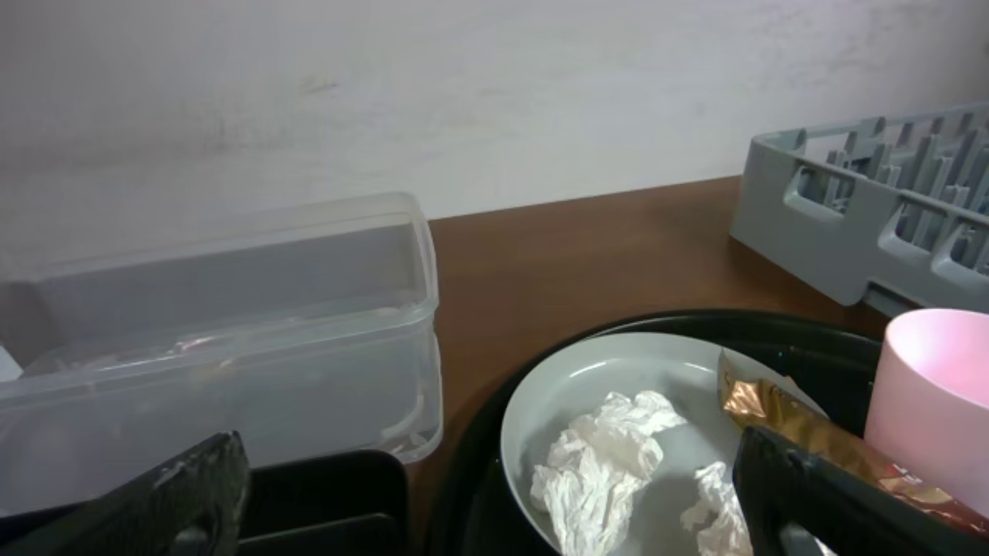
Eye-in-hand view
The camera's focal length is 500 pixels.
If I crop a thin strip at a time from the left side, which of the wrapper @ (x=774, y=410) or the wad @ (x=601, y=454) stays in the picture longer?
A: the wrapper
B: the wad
A
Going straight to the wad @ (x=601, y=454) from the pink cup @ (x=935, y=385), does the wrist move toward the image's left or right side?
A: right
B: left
B
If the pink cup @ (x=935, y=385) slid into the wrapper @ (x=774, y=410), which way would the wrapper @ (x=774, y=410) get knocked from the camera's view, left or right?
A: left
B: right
A
